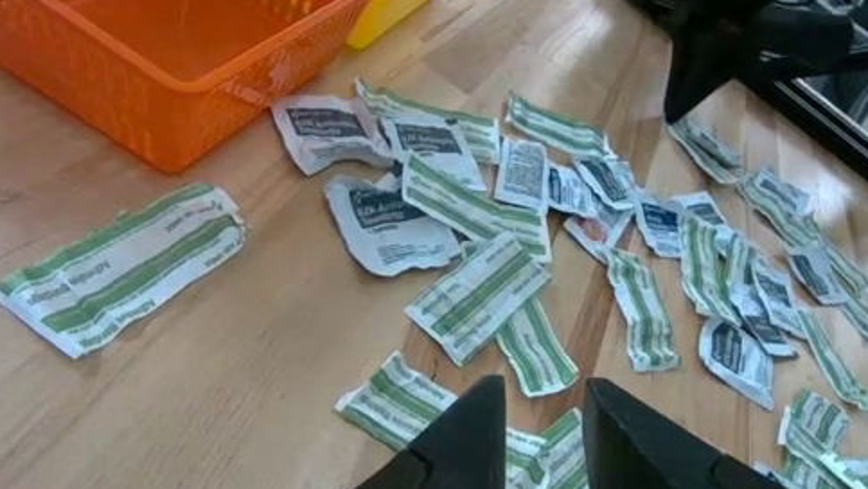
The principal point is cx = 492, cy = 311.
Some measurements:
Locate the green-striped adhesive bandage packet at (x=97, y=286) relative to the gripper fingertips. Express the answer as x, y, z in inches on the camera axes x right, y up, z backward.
-5.7, 1.1, -3.4
